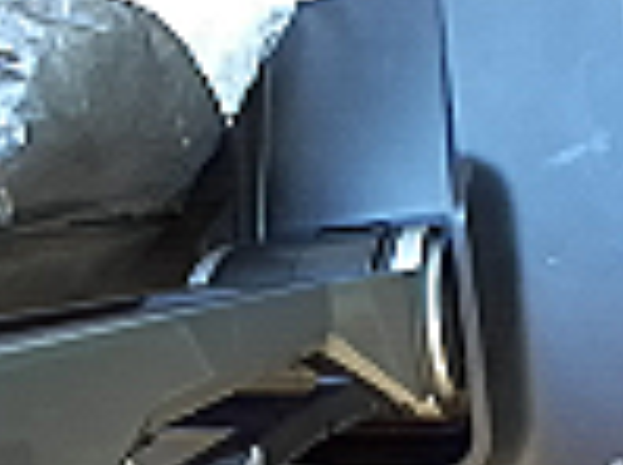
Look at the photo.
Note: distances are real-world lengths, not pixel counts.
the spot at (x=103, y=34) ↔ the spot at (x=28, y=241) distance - 5.3 inches
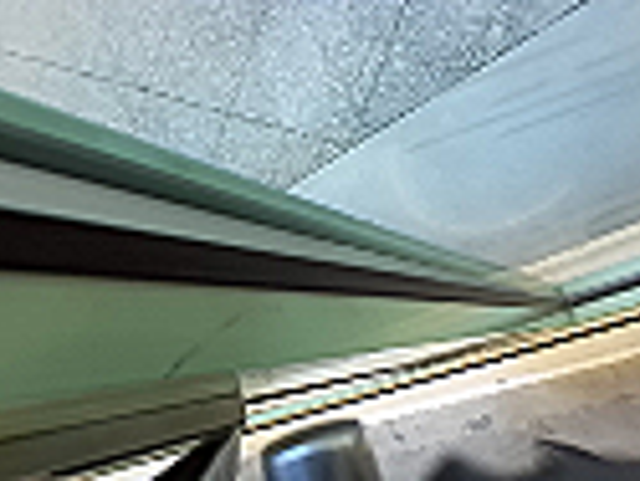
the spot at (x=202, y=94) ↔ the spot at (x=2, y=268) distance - 50.4 inches
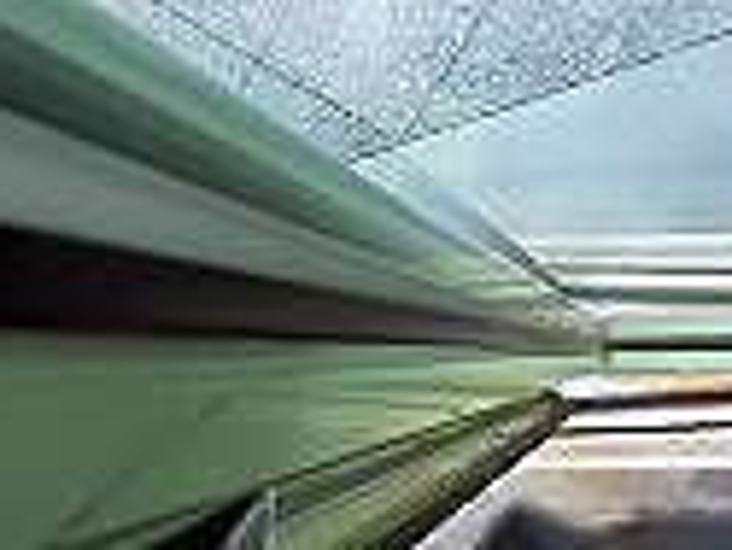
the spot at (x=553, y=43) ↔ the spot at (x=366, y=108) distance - 16.3 inches
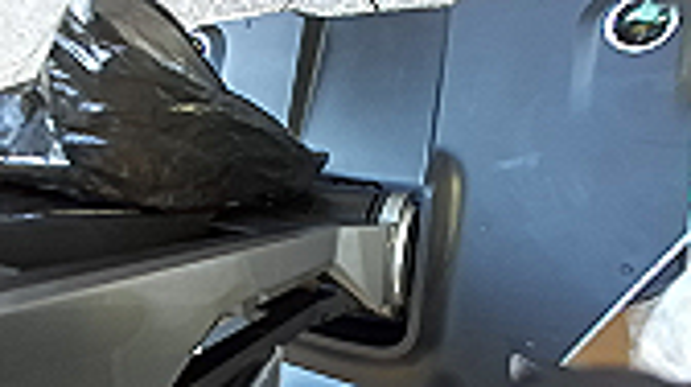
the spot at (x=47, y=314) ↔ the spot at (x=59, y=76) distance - 5.6 inches
